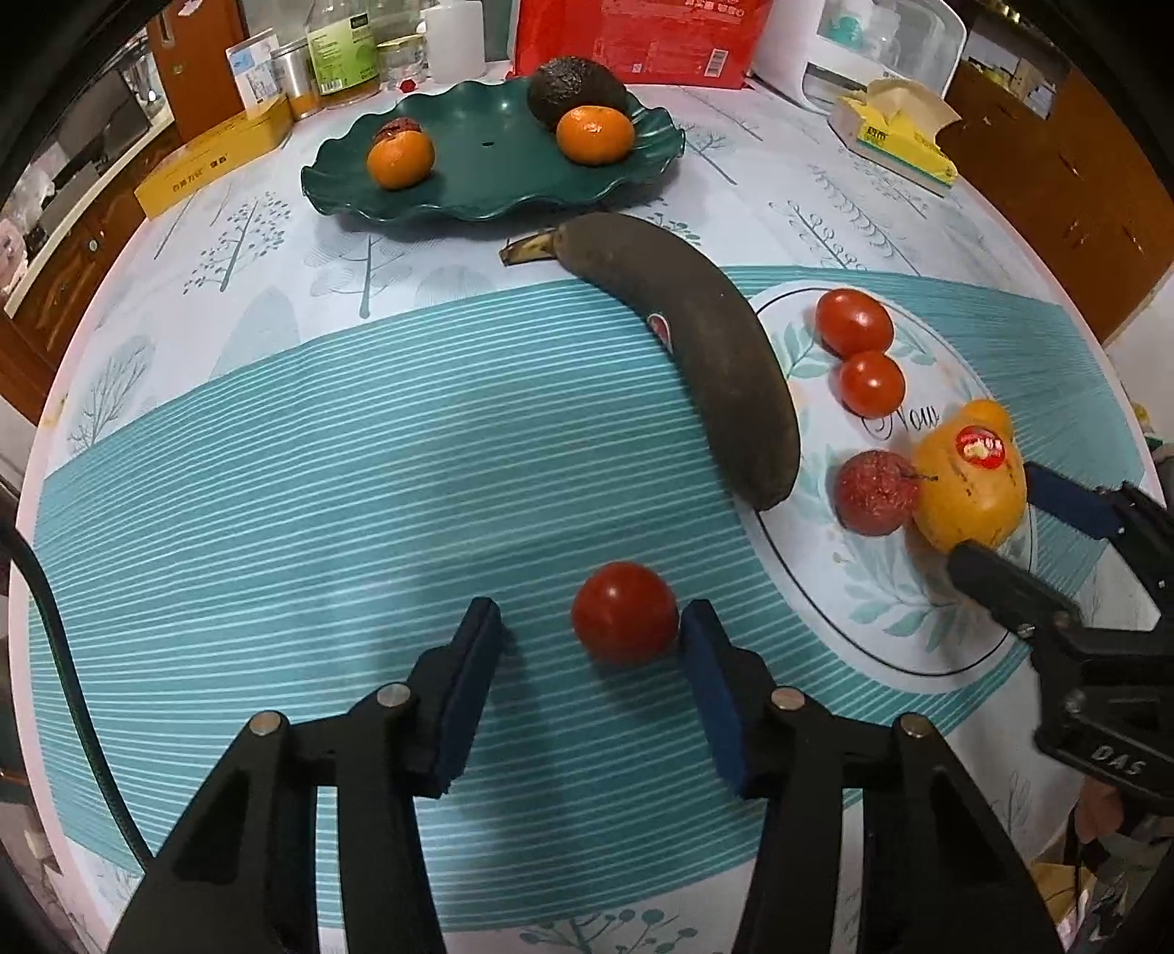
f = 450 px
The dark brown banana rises 0.03m from the table.
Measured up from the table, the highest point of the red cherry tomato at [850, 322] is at 0.03m.
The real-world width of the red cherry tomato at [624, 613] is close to 0.03m.
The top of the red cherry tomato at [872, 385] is 0.02m above the table.
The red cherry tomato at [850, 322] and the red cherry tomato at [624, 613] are 0.15m apart.
